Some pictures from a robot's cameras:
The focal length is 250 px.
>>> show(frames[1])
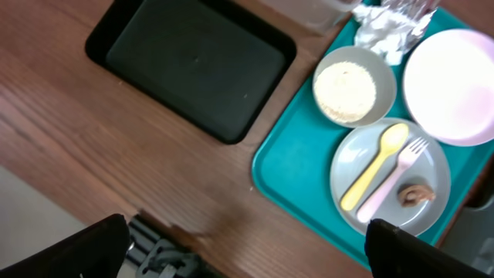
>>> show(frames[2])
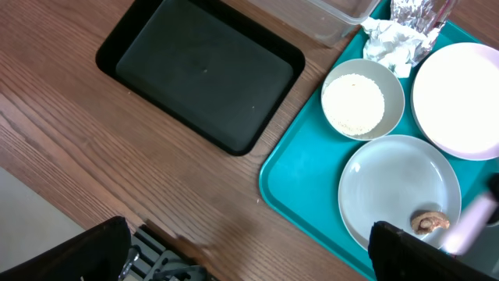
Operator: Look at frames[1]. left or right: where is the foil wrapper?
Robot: right
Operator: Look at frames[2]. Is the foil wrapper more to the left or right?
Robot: right
